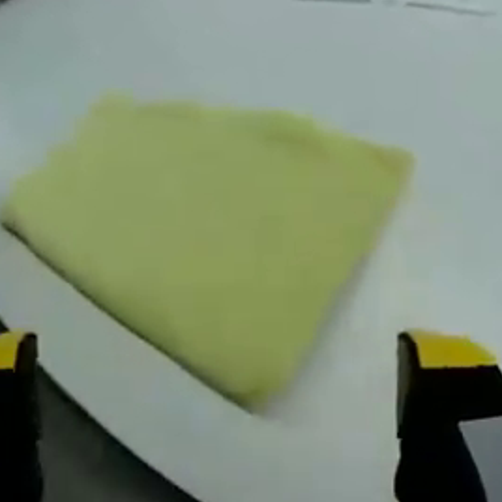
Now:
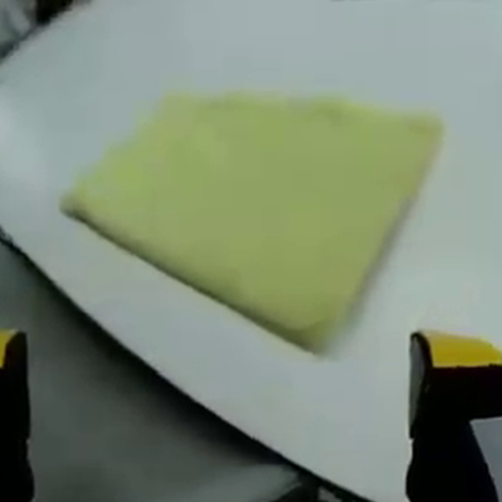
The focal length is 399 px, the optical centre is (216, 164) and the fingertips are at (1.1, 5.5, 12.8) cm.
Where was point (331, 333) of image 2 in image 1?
[277, 394]
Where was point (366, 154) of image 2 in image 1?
[324, 188]
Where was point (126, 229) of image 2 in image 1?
[61, 250]
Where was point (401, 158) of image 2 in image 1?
[363, 195]
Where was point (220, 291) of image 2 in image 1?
[156, 335]
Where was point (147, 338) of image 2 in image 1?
[80, 378]
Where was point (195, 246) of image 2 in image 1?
[131, 281]
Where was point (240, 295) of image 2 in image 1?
[178, 343]
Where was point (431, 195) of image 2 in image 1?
[395, 241]
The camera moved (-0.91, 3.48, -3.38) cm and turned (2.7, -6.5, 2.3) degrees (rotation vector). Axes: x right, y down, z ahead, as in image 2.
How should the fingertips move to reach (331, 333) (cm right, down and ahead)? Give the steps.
In image 1: (277, 394)
Lens distortion: too large to triangulate
Depth ≈ 22.2 cm
Right of the camera ≈ 7.0 cm
Down from the camera ≈ 10.4 cm
From the fingertips = (right, down, depth) - fingertips = (7.0, 10.4, 22.2) - (1.1, 5.5, 12.8) = (5.9, 4.9, 9.4) cm
Between the fingers? no
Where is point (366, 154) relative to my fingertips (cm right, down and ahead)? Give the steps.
In image 1: (324, 188)
Lens distortion: small
With the camera's turn undone = (324, 188) rotated by (-2.7, 6.5, -2.3) degrees = (376, 203)
Shift in y = 203 - 154 = 49 px
Pixels from centre = 203 - 164 = 39 px
Depth = (focal length · move down - pixels from centre · move ahead) / shift = (399 · 3.48 - 39 · (-3.38)) / 49 = (1388.52 - (-131.82)) / 49 = 1520.34 / 49 = 31.0 cm
Right of the camera ≈ 12.2 cm
Down from the camera ≈ -0.8 cm
From the fingertips = (right, down, depth) - fingertips = (12.2, -0.8, 31.0) - (1.1, 5.5, 12.8) = (11.1, -6.3, 18.2) cm
Between the fingers? no
